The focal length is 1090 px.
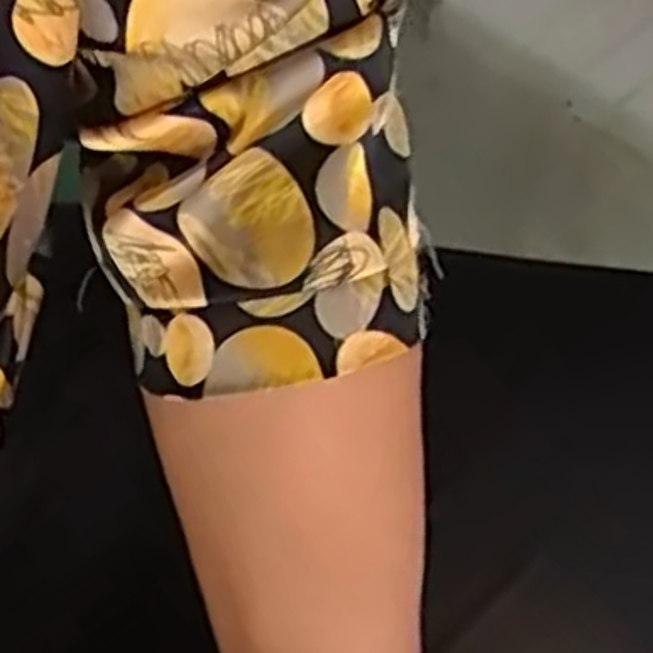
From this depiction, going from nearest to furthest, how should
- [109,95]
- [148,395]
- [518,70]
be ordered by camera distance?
[109,95]
[148,395]
[518,70]

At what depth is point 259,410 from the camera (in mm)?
320

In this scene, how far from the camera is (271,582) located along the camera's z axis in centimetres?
31.5

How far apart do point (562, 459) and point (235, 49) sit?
224mm

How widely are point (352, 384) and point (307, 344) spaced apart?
1.9 centimetres

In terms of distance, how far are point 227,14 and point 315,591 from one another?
0.520 feet

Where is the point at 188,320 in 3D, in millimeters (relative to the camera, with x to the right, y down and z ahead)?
(-42, -2, 326)

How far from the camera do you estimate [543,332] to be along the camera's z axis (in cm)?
42.8

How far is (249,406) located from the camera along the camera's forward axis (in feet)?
1.054

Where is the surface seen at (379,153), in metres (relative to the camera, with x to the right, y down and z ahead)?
(0.016, -0.052, 0.333)

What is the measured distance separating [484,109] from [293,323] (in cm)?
32.5

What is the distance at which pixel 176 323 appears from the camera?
0.330 meters

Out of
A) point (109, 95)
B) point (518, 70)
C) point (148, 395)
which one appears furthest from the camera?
point (518, 70)

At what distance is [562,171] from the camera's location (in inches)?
23.17

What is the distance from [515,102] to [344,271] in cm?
31.4

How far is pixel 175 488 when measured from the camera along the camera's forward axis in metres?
0.350

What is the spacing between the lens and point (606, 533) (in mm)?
420

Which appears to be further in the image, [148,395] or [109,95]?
[148,395]

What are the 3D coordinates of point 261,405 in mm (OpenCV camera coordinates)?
(-19, 23, 320)

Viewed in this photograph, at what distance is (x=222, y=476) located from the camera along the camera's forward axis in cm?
32.8

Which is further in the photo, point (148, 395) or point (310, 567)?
point (148, 395)

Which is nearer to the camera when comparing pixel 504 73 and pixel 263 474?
pixel 263 474

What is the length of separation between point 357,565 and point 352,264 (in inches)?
3.38
